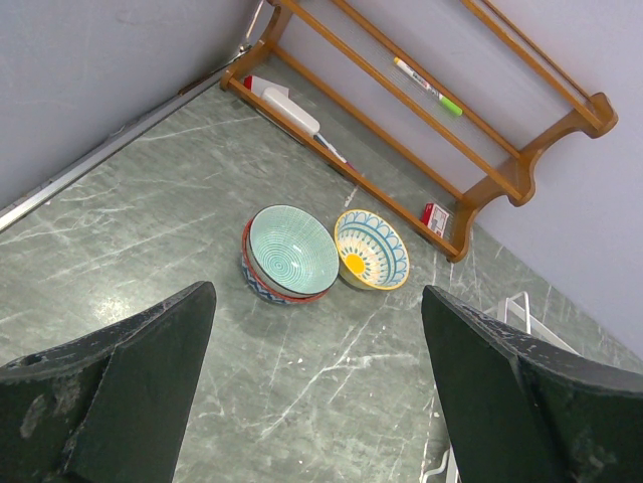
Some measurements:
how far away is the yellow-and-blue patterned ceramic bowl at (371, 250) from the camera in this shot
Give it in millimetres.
577mm

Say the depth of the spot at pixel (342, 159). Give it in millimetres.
662mm

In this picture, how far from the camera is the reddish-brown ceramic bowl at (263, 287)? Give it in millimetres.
415mm

